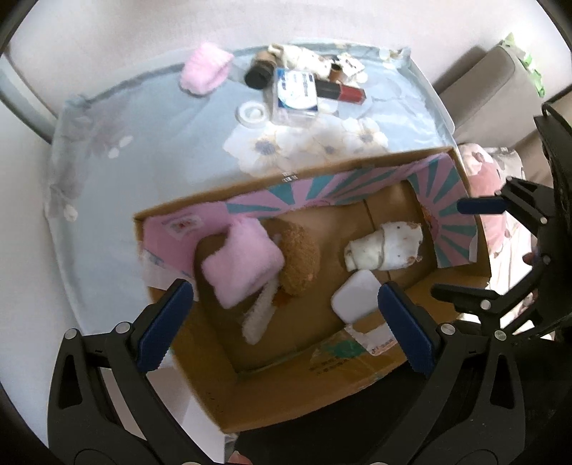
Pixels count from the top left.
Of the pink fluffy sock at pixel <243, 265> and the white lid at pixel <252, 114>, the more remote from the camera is the white lid.
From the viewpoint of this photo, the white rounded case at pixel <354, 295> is 239 mm away.
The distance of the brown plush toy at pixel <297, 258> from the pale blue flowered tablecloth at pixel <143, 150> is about 223 mm.
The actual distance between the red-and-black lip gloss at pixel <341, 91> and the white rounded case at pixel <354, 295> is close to 284 mm.
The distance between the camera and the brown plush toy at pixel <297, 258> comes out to 218 mm.
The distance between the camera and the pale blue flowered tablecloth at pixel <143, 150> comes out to 214 mm.
